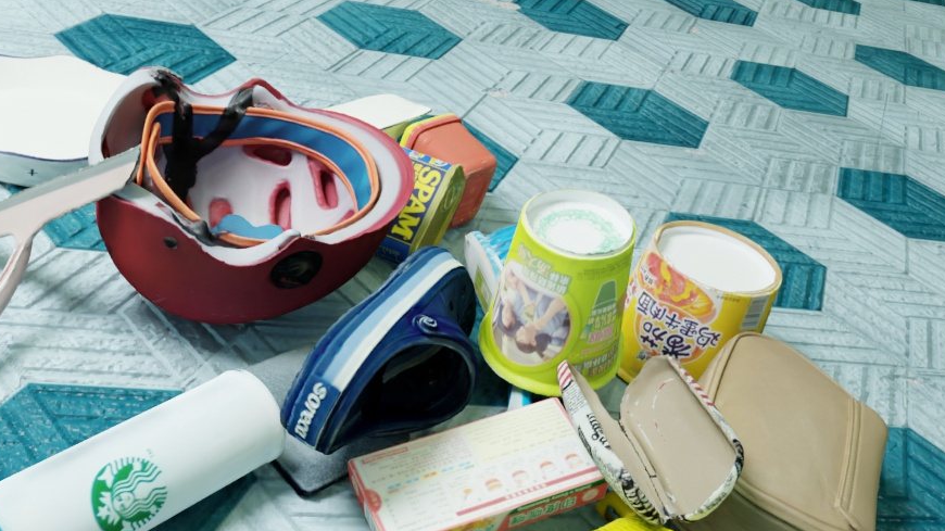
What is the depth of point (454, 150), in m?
0.911
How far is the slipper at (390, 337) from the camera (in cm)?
68.3
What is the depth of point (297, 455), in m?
0.696
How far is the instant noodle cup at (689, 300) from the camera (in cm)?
83.7
